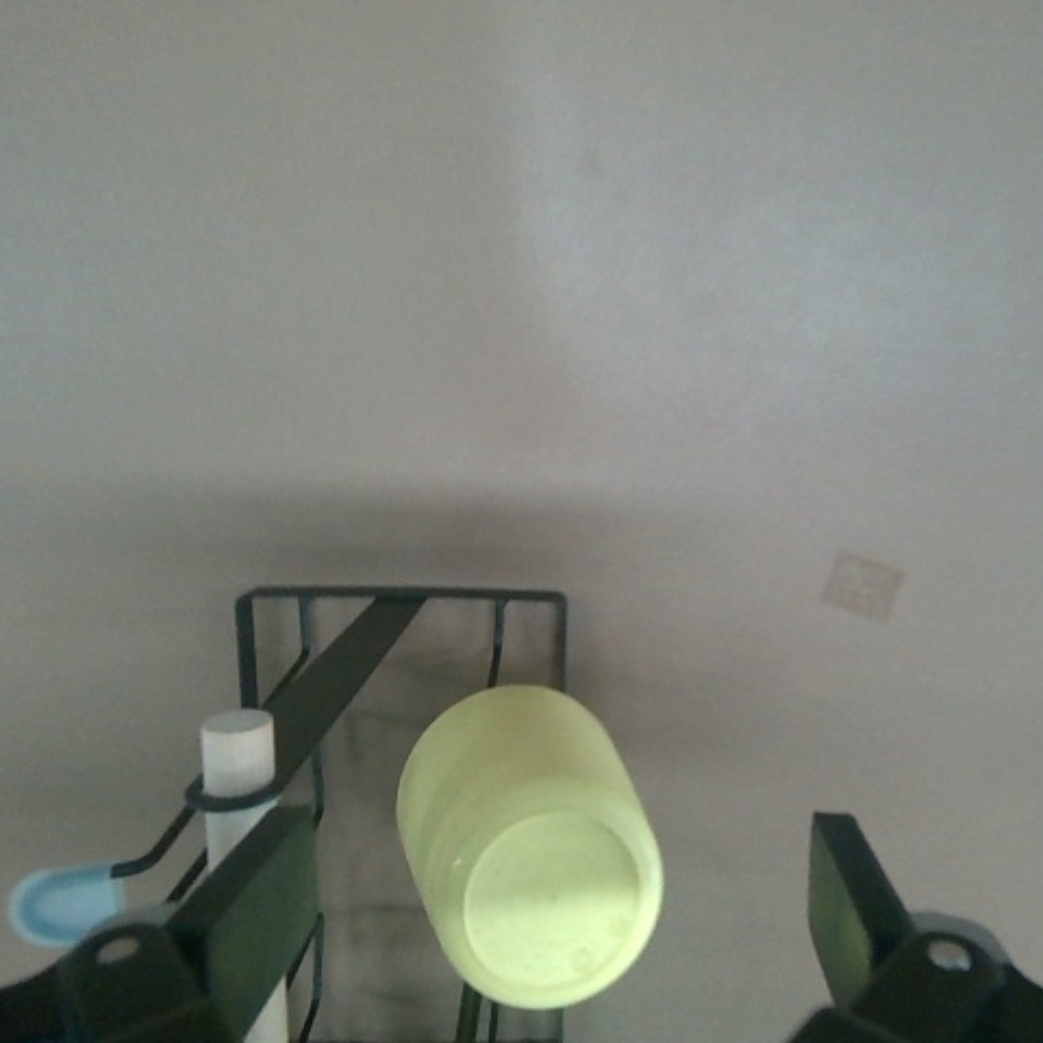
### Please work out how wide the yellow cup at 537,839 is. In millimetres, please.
about 60 millimetres

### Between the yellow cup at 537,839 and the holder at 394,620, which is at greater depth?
the holder

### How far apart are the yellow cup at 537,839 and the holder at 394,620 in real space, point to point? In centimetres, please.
about 12.6 centimetres

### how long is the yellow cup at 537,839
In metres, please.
about 0.096 metres

